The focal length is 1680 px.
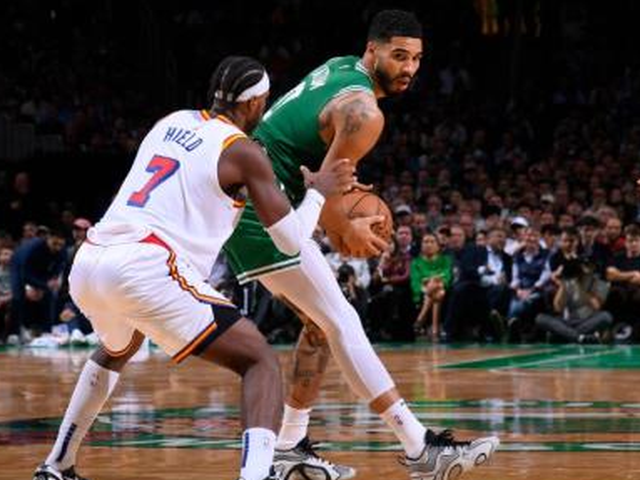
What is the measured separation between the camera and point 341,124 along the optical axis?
25.3 ft

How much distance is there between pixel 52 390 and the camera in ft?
45.3

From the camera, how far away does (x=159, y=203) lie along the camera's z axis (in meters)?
7.03

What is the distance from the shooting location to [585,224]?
850 inches

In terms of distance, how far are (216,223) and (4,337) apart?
17033 millimetres

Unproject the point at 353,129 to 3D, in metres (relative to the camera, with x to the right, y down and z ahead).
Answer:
(0.15, -0.50, 7.66)

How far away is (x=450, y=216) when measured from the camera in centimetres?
2380

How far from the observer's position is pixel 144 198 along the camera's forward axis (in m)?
7.06

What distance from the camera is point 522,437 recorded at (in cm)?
975

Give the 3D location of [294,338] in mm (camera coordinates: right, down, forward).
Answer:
(-337, 1324, 22608)

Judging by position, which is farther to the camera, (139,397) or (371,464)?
(139,397)

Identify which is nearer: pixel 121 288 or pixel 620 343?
pixel 121 288

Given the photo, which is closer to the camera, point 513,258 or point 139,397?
point 139,397

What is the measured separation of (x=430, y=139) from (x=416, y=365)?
11.5 m

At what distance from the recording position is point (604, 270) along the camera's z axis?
21.0 m

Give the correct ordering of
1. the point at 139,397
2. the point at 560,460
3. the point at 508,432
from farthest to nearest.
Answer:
the point at 139,397 > the point at 508,432 > the point at 560,460

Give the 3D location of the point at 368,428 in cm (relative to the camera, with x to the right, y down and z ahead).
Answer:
(30, 116, 1032)

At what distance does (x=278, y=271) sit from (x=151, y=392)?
19.8 feet

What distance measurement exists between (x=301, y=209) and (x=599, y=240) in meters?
14.5

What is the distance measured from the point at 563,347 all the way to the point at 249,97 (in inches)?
537

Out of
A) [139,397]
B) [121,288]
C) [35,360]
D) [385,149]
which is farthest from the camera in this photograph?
[385,149]

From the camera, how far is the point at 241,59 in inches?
286

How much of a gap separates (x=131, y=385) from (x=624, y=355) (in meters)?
6.39
